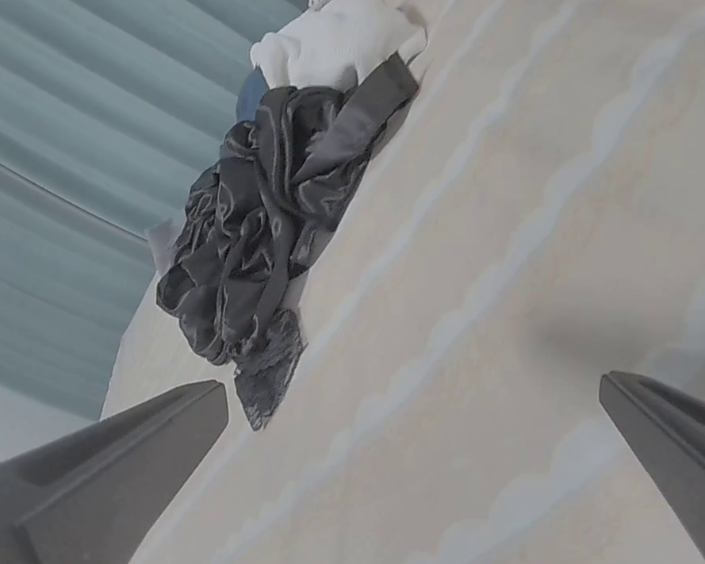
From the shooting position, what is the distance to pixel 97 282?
1881mm

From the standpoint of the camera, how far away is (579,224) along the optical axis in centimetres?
13.6

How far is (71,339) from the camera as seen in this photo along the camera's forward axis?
6.808 ft

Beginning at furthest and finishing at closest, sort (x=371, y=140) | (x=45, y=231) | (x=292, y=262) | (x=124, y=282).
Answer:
1. (x=124, y=282)
2. (x=45, y=231)
3. (x=292, y=262)
4. (x=371, y=140)

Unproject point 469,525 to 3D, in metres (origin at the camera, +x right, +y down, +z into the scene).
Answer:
(0.039, 0.088, 0.137)

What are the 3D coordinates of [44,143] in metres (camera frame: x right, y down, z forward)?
(-1.279, -0.487, 1.410)

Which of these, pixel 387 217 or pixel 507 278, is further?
pixel 387 217

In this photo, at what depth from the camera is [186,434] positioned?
0.292 feet

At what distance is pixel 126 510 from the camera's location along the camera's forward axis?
6.8 centimetres

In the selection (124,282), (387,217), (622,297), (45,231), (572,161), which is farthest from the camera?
(124,282)

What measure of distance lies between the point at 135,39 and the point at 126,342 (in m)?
1.099

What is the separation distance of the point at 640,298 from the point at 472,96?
16.2cm

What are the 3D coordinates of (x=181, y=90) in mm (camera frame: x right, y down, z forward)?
(-669, -690, 1391)

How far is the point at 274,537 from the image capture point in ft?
0.784

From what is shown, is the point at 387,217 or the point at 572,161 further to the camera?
the point at 387,217

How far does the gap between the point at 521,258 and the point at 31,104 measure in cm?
187.8

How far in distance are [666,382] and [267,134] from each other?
306mm

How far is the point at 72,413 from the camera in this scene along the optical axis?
248.7cm

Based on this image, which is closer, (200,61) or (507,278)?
(507,278)

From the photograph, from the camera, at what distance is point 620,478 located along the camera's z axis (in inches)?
3.92

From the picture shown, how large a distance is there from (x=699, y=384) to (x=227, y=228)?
1.155 feet

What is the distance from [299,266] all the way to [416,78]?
0.176 meters

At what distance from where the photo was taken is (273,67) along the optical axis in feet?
1.067
